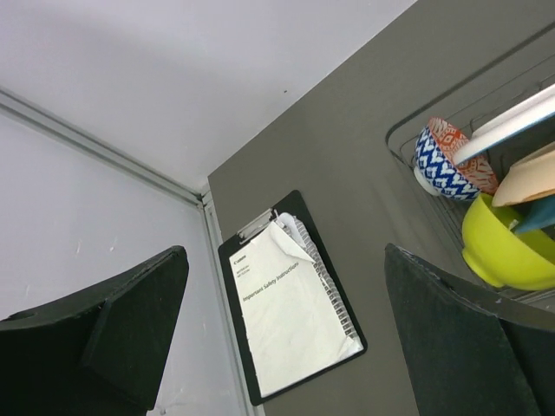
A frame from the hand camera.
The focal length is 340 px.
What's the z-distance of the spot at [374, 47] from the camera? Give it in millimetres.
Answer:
about 666 mm
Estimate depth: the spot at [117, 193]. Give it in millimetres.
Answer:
about 657 mm
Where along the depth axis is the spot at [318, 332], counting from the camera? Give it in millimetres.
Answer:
about 498 mm
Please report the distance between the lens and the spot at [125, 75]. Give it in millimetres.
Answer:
about 595 mm
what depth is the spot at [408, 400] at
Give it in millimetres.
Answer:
about 408 mm
